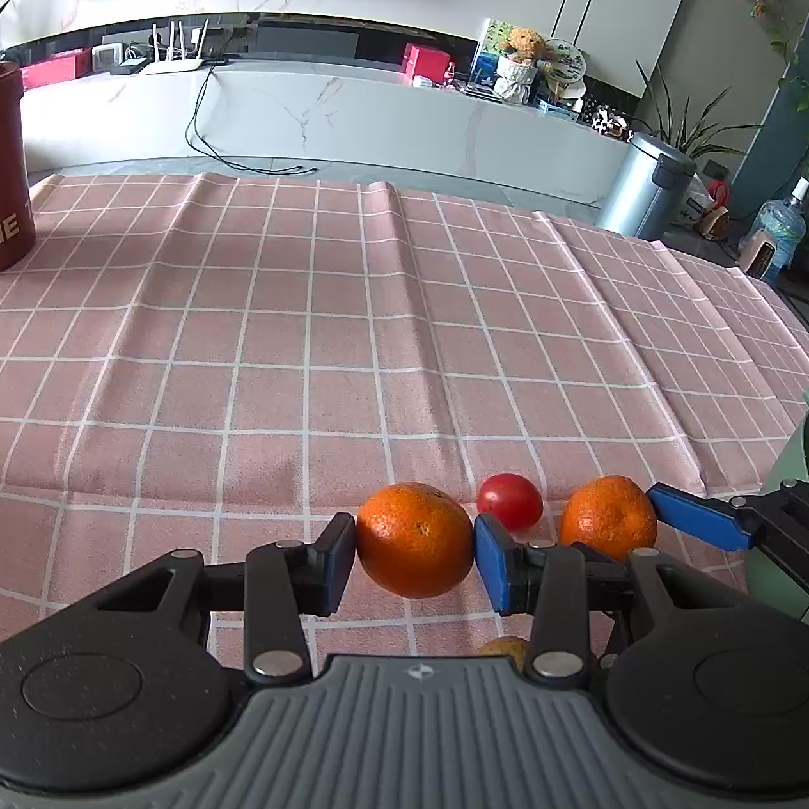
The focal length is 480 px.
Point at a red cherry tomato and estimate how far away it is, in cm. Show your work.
Position in the image: (507, 496)
Opposite edges: (482, 482), (539, 517)
Apparent size = sqrt((539 - 482)**2 + (517 - 482)**2) = 67 px
Actual size ~ 3.0 cm
Depth = focal length * actual size / apparent size = 480 * 3.0 / 67 = 21.5 cm
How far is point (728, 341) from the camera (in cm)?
39.4
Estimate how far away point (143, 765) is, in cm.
3.6
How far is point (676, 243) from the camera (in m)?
1.704
